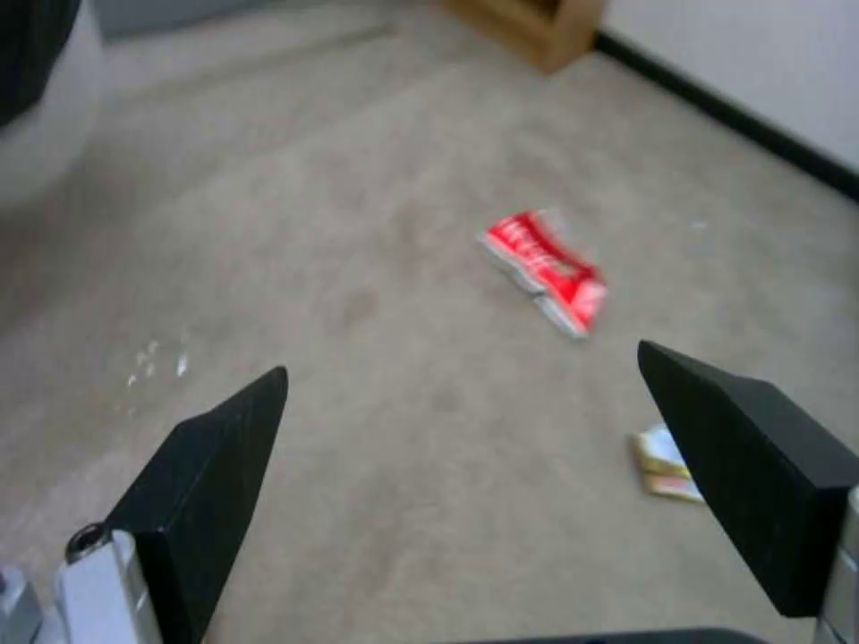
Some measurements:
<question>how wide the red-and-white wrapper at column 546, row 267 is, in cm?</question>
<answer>about 7 cm</answer>
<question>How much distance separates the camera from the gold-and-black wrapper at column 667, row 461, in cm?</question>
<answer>about 45 cm</answer>
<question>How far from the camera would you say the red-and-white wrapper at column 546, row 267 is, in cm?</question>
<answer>about 57 cm</answer>
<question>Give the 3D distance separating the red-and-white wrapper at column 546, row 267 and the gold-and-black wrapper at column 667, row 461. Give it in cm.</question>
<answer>about 22 cm</answer>
